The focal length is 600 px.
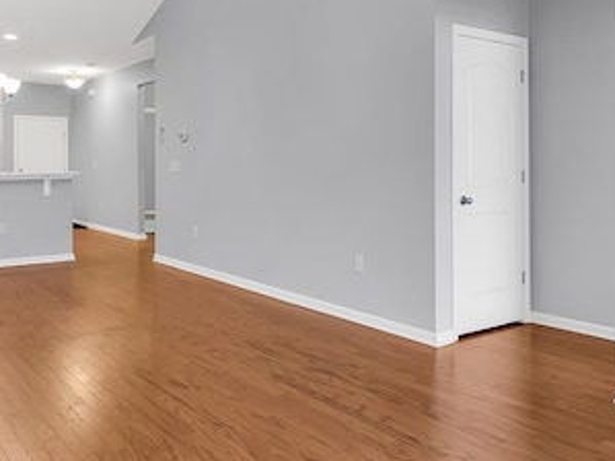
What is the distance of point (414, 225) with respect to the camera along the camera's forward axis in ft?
13.1

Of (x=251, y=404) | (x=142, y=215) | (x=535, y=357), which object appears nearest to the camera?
(x=251, y=404)

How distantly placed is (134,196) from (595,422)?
6981mm

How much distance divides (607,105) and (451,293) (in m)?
1.60

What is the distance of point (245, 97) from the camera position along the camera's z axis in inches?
208

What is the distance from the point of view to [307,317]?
453cm

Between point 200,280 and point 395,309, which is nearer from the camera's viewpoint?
point 395,309

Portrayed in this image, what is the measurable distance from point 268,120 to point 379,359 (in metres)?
2.28

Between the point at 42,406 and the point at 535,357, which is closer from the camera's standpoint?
the point at 42,406

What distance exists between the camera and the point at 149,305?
4730mm

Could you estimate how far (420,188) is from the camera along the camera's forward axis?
3.92 m

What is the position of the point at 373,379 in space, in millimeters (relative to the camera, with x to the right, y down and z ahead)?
(317, 770, 3343)

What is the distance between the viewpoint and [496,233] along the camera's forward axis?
439 cm

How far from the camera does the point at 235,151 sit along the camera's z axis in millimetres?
5459

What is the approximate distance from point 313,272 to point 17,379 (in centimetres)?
235

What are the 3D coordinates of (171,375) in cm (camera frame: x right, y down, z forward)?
(-74, 77, 322)

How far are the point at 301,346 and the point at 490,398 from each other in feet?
3.71

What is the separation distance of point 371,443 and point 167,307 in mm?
2485

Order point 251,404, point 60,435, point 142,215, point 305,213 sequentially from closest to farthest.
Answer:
point 60,435 → point 251,404 → point 305,213 → point 142,215

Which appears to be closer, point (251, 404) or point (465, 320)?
point (251, 404)

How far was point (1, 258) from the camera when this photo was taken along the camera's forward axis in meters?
6.20

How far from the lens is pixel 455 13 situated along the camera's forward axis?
3.89 m

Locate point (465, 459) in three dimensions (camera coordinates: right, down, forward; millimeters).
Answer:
(583, 869, 2542)
